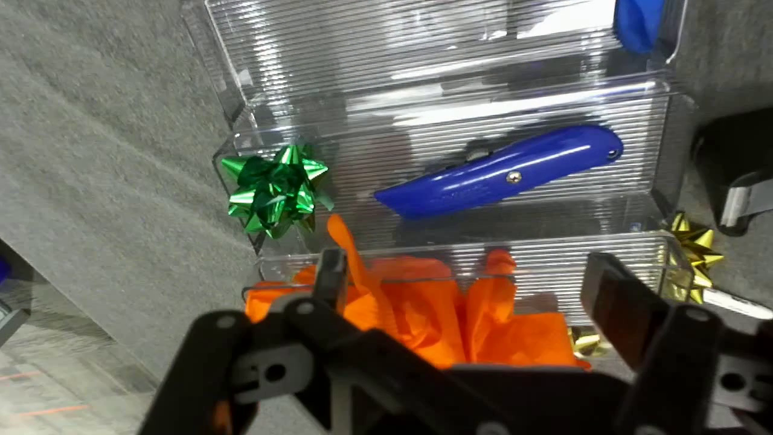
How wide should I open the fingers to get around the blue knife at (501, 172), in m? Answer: ~0.027 meters
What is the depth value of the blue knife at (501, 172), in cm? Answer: ~24.8 centimeters
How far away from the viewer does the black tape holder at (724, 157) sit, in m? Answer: ~0.245 meters
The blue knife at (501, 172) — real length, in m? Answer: ~0.130 meters
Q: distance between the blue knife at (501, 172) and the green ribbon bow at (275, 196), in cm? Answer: ~13.4 centimeters
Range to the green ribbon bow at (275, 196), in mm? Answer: ~268 millimeters
